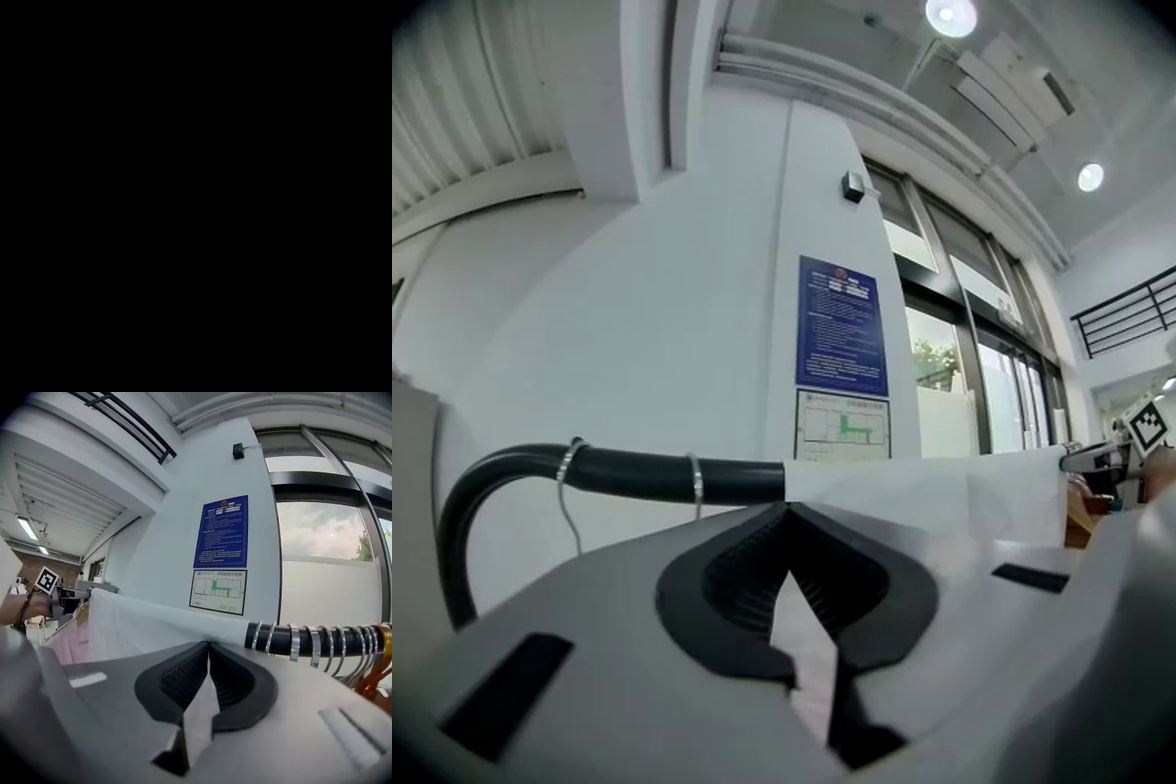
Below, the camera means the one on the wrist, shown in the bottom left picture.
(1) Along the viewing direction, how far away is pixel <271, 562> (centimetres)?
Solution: 43.3 cm
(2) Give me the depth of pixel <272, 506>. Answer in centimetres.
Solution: 44.1 cm
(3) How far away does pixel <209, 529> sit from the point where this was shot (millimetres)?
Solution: 629 mm
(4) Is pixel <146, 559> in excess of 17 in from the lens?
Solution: yes
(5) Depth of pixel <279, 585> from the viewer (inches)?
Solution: 16.2 in
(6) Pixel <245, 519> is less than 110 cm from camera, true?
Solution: yes
